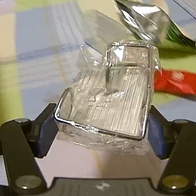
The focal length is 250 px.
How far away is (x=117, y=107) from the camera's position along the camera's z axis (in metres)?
0.146

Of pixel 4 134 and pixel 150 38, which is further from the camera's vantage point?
pixel 150 38

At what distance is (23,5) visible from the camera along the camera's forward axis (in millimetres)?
551

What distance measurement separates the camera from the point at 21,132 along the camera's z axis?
0.097 metres

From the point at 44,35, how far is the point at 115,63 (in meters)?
0.329

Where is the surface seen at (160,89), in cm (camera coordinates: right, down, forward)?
(8.6, -1.0, 34.0)

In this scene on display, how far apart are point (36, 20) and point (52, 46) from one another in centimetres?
10.8

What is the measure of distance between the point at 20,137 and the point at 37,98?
25.7 cm

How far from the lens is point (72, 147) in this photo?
0.286 metres

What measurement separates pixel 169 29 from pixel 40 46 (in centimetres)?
22.4

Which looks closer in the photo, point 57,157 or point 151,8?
point 57,157

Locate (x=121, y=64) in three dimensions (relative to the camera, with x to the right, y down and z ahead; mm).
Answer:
(15, -22, 164)

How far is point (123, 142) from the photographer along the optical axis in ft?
0.452

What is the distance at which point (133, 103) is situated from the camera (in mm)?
147

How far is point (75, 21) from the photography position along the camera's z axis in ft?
1.605

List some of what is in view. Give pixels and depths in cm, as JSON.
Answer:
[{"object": "red sachet", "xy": [177, 82], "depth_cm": 33.1}, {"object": "silver-green pouch", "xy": [148, 21], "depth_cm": 42.8}, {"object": "checked tablecloth", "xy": [37, 23], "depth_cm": 49.0}]

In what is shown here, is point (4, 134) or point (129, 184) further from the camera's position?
point (4, 134)

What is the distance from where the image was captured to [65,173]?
0.261 metres
